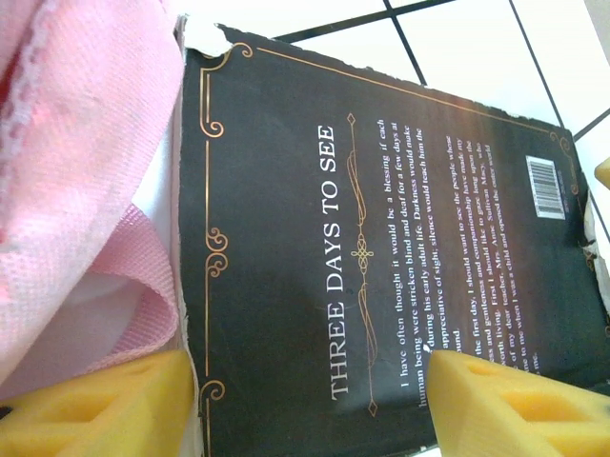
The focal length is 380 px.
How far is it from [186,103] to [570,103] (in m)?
0.234

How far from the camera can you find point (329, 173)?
0.132 metres

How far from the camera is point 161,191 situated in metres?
0.108

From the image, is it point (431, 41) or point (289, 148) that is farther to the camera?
point (431, 41)

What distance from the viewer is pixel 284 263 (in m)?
0.119

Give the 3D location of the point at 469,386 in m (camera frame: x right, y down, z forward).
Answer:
(0.032, 0.030, 0.072)

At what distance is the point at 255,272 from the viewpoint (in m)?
0.114

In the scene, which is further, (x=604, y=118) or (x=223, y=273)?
(x=604, y=118)

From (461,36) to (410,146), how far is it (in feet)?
0.262

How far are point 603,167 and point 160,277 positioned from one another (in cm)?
16.1

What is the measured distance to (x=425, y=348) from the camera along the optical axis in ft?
0.451

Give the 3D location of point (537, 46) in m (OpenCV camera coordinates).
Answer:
(0.137, -0.108, 0.219)

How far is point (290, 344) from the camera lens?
0.377ft

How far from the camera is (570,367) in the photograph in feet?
0.565

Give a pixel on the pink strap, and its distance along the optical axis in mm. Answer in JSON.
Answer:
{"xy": [142, 314], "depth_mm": 100}

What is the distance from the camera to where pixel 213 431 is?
10.0 cm

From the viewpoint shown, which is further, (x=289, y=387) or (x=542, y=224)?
(x=542, y=224)

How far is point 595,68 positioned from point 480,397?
282 mm
